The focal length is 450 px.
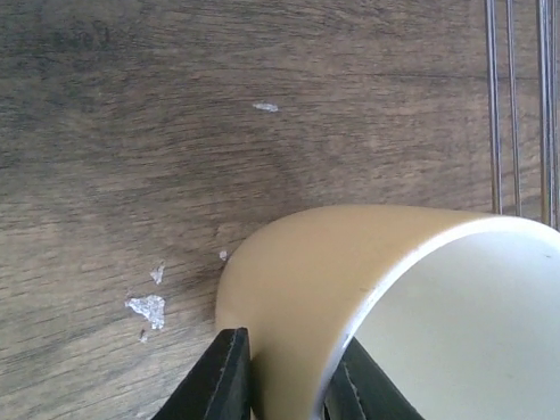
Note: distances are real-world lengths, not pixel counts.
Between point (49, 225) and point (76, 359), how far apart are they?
0.05 m

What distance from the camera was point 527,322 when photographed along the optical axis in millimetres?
111

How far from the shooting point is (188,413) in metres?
0.06

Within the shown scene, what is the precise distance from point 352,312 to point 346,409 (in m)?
0.01

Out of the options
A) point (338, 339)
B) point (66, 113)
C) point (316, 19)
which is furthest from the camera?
point (316, 19)

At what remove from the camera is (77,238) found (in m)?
0.15

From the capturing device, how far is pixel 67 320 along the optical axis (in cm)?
15.0

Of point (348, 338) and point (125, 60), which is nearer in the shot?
point (348, 338)

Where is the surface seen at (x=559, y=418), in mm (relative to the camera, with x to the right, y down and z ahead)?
(65, 49, 105)

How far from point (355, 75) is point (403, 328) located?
0.345 feet

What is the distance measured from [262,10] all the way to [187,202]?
79 millimetres

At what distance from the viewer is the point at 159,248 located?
0.527 feet

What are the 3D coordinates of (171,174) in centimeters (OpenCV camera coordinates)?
(-3.9, -1.3, 16.0)

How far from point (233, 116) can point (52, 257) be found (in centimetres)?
7.9

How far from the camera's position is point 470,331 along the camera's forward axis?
0.12 meters

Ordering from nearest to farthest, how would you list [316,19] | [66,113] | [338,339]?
1. [338,339]
2. [66,113]
3. [316,19]

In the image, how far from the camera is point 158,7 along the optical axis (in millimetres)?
153

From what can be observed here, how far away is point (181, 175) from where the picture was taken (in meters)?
0.16

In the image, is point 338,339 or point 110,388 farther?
point 110,388

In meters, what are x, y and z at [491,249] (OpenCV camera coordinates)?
(0.049, 0.009, 0.104)

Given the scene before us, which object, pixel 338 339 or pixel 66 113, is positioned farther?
pixel 66 113

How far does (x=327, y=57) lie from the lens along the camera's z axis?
0.18m

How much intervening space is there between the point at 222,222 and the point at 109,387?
70 mm
